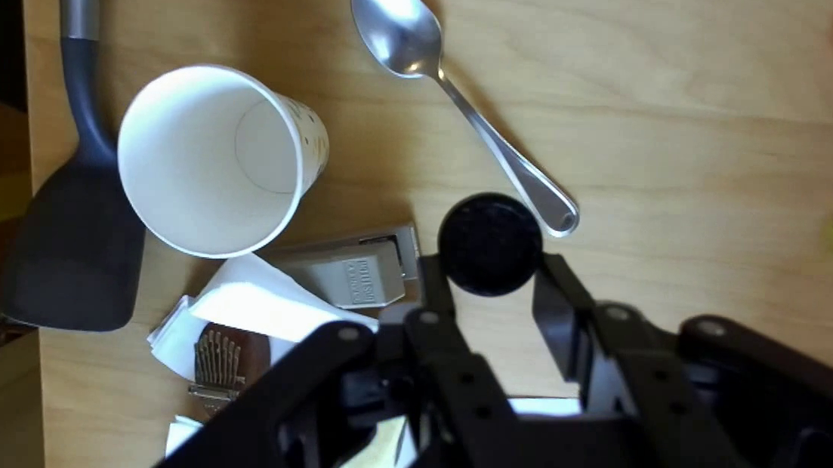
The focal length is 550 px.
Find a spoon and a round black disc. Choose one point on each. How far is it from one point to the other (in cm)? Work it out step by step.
Spoon: pixel (399, 26), depth ≈ 32.2 cm
Round black disc: pixel (489, 238), depth ≈ 16.9 cm
Gap across the image ≈ 12.2 cm
Depth gap = 32.2 − 16.9 = 15.3 cm
Total distance = √(gap across the image² + depth gap²) = √(12.2² + 15.3²) = 19.6 cm
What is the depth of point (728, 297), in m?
0.34
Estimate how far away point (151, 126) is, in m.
0.26
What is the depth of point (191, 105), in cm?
27.5
